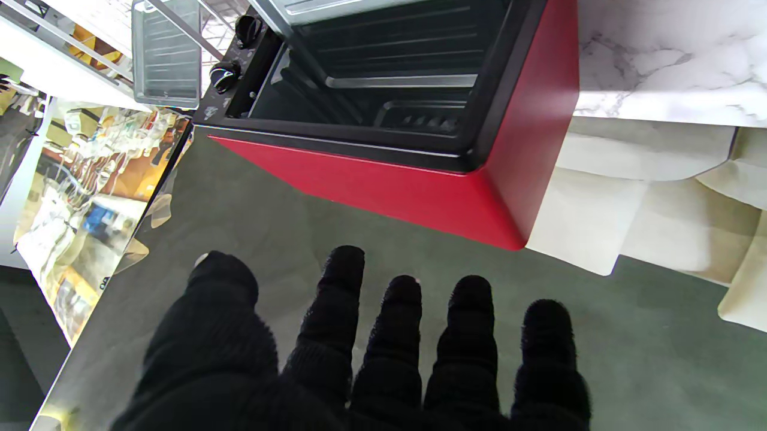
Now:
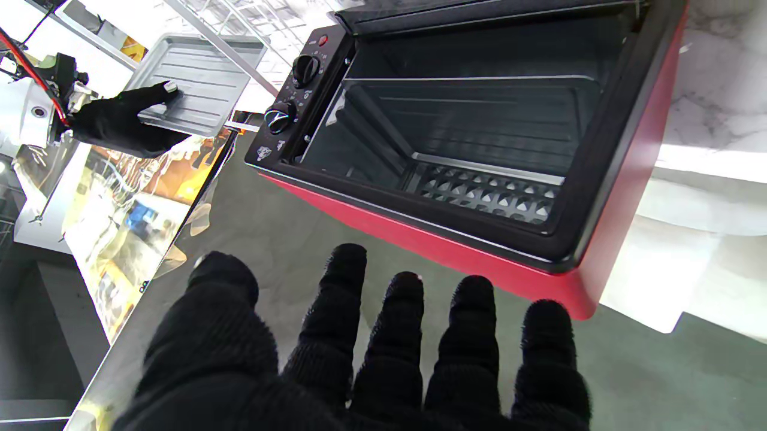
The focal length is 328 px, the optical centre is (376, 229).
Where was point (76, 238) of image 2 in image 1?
[30, 248]
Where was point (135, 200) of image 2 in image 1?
[92, 202]
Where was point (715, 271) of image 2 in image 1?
[645, 215]
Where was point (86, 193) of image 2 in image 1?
[38, 200]
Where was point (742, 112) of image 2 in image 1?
[643, 50]
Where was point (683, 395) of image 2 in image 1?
[623, 330]
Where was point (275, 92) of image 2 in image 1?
[221, 56]
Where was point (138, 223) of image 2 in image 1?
[97, 226]
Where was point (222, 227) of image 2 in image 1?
[184, 217]
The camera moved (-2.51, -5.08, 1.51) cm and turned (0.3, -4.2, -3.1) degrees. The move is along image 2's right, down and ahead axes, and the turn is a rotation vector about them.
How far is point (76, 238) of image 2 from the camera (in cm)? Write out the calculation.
Same point in image 1: (30, 248)
Lens distortion: too large to triangulate
Depth by eye ≈ 218.2 cm
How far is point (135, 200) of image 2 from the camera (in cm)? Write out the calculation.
Same point in image 1: (92, 202)
Lens distortion: small
With the camera's turn undone = (92, 202) rotated by (-0.3, 4.2, 3.1) degrees = (133, 191)
Disparity in y = 191 - 200 = -9 px, too small to triangulate
Depth by eye ≈ 187.4 cm
